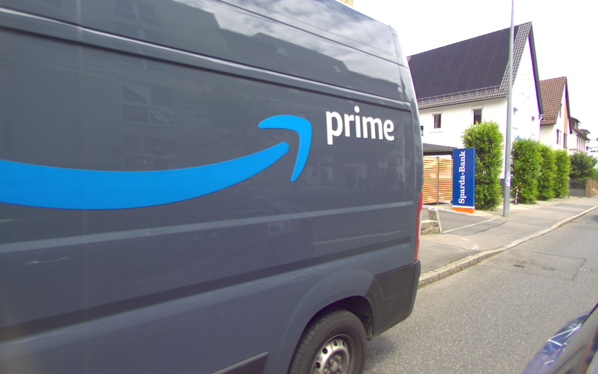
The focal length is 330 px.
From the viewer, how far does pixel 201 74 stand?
1.36 meters

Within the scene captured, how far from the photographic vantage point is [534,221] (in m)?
11.3

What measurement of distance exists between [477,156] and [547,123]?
2731cm

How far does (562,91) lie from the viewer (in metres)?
35.1

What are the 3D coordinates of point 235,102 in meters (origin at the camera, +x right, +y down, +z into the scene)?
(-0.29, -0.37, 1.46)

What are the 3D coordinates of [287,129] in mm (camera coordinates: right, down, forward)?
(-64, -286, 1672)

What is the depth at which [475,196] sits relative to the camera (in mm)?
13868

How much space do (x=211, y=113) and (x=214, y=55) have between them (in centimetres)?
26

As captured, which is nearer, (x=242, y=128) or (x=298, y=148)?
(x=242, y=128)

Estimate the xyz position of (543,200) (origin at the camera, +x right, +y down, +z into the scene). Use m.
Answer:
(15.20, 0.82, 20.37)

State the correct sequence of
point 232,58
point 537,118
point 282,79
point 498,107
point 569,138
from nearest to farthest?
1. point 232,58
2. point 282,79
3. point 498,107
4. point 537,118
5. point 569,138

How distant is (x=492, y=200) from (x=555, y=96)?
30.3 meters

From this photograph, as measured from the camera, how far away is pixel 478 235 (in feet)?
28.4

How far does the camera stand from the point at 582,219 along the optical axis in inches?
510

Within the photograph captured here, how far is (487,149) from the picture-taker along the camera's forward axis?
1371cm

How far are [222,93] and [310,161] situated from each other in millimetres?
656

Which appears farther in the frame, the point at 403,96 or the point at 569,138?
the point at 569,138

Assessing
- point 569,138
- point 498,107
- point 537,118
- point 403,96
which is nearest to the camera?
point 403,96

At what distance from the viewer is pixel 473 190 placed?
42.1ft

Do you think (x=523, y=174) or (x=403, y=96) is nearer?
(x=403, y=96)

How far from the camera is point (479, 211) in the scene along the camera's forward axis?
13.1 m

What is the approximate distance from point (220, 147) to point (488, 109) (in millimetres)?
26775

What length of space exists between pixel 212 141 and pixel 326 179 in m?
0.70
